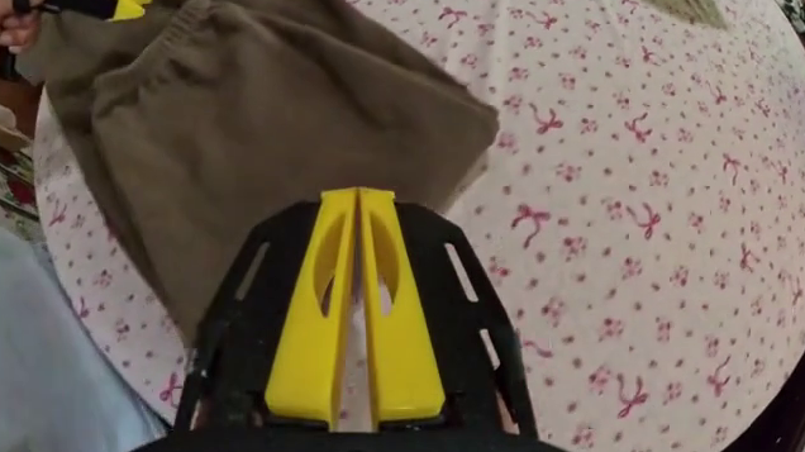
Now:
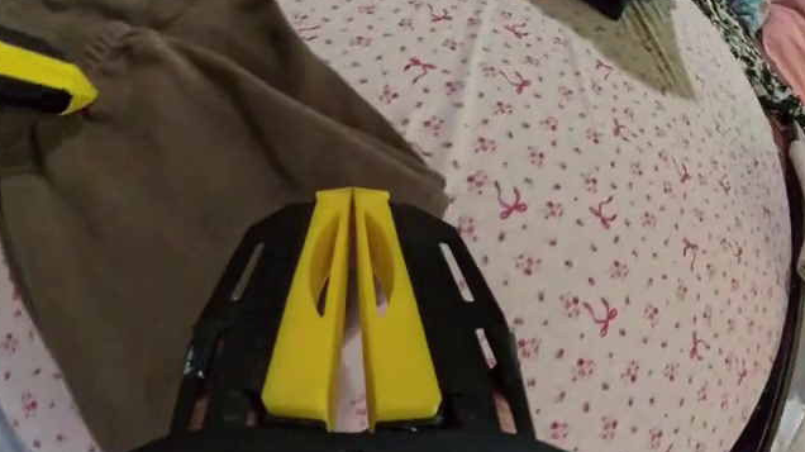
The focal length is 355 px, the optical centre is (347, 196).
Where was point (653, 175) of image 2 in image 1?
[687, 95]
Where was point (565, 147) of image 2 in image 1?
[595, 72]
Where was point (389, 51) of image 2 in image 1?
[424, 5]
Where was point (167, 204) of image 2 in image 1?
[245, 142]
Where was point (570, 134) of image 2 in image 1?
[599, 61]
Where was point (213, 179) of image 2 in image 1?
[282, 117]
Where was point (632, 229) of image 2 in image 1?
[668, 143]
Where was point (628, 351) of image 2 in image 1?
[675, 255]
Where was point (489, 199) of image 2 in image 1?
[526, 118]
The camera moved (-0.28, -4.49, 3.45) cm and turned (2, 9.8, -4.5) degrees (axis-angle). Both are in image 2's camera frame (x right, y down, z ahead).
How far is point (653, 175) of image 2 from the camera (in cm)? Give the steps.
In image 1: (687, 95)
Lens distortion: too large to triangulate
Depth ≈ 26.6 cm
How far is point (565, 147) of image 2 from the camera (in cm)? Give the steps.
In image 1: (595, 72)
Lens distortion: too large to triangulate
Depth ≈ 27.2 cm
